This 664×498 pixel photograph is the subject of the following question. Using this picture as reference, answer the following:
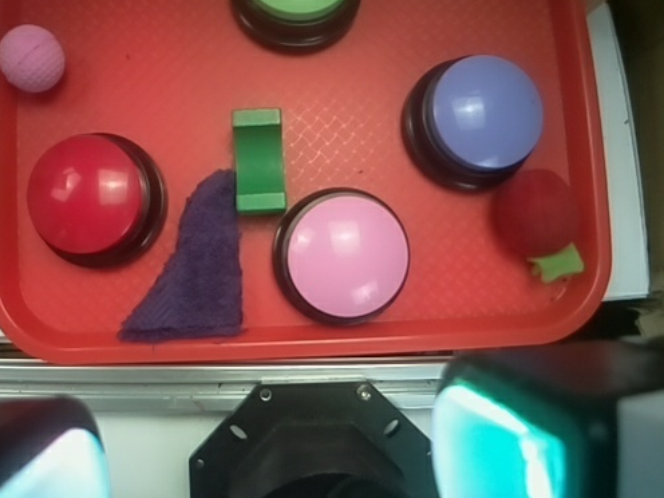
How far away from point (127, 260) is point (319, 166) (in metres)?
0.14

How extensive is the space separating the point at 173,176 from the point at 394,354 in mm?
186

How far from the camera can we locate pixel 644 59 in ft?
1.11

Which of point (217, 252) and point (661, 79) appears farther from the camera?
point (661, 79)

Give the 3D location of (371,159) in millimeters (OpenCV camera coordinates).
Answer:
(26, -59, 301)

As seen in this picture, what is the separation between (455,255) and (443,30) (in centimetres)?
15.7

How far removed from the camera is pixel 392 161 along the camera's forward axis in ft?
0.99

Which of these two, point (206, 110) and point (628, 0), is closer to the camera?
point (206, 110)

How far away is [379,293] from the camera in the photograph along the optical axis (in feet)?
0.89

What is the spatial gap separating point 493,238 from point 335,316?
125 mm

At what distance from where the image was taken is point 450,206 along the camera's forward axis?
30.8 centimetres

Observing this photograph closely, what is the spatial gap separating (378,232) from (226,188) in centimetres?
9.8

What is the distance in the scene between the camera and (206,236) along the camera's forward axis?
27.2cm

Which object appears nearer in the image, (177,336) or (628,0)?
(177,336)

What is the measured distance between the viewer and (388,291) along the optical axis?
27.1 cm

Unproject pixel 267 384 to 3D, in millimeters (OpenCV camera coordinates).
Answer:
(-39, 84, 268)

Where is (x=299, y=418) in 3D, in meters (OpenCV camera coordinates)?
(-0.019, 0.102, 0.262)

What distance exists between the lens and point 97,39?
28.1cm

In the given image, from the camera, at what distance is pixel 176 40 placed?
288 mm

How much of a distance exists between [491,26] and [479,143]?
0.11 m

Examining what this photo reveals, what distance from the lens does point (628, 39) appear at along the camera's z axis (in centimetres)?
35.0
